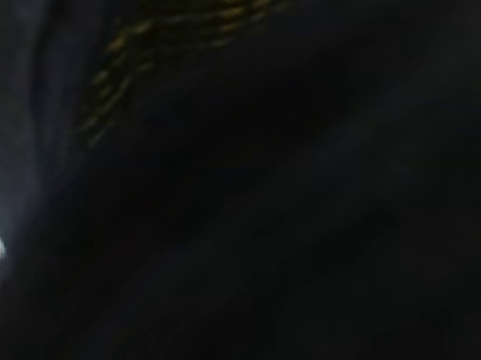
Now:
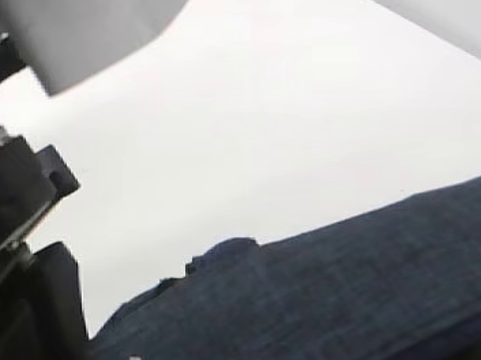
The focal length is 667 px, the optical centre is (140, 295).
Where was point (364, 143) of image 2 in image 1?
out of view
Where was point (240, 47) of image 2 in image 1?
out of view
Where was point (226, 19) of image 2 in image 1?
out of view
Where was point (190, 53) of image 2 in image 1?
out of view
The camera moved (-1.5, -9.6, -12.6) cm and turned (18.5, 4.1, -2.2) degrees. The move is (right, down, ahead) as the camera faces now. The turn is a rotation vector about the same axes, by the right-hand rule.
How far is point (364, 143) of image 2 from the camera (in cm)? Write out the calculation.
In image 1: out of view, so can't triangulate
Depth by eye ≈ 53.3 cm
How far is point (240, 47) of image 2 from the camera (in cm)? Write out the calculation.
In image 1: out of view, so can't triangulate
Depth by eye ≈ 65.6 cm
